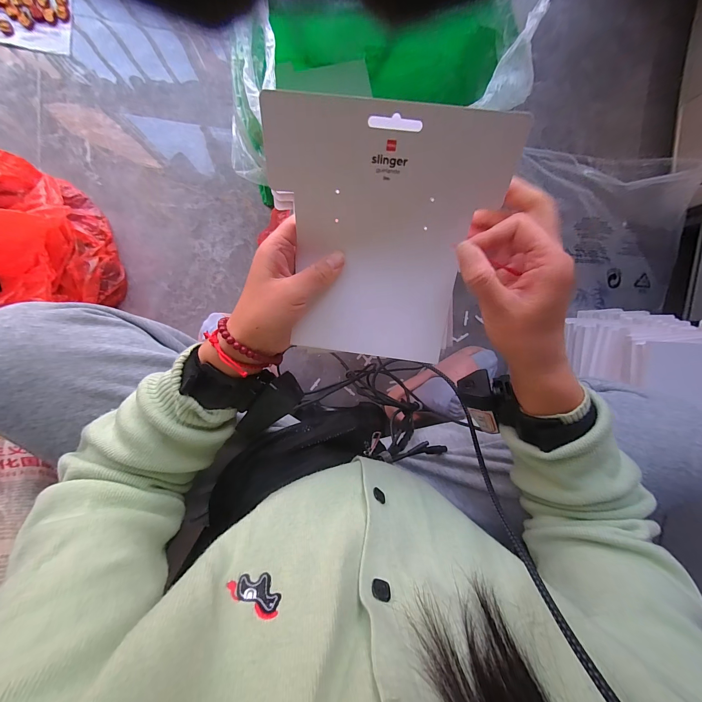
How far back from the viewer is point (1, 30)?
56.8 centimetres

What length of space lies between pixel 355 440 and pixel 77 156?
2.552ft

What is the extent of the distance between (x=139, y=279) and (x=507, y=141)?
2.304 feet

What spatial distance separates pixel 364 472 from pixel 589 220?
0.794 m

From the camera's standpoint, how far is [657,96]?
0.694 m

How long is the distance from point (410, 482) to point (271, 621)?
0.523 feet

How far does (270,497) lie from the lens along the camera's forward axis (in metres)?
0.249

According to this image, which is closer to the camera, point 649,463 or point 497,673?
point 497,673

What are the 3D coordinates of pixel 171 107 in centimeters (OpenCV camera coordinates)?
(-36.7, -49.9, 62.2)

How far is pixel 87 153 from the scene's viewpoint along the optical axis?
607 millimetres

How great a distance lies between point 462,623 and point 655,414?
0.981ft

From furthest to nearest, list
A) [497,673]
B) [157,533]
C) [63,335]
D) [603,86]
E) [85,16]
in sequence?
1. [603,86]
2. [85,16]
3. [63,335]
4. [157,533]
5. [497,673]

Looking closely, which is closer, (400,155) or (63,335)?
(400,155)

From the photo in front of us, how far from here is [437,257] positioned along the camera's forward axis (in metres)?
0.236

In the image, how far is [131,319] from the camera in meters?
0.335

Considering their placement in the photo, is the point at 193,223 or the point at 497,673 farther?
the point at 193,223

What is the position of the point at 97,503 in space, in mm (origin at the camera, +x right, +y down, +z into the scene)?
(-189, 114, 227)

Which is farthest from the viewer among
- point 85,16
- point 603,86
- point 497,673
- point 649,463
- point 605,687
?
point 603,86

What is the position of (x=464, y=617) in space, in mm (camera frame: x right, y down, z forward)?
(73, 171, 195)

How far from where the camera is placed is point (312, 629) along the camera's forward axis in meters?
0.169

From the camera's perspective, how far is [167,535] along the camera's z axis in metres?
0.252

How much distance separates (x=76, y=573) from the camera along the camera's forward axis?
177 millimetres

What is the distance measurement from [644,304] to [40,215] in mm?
1221
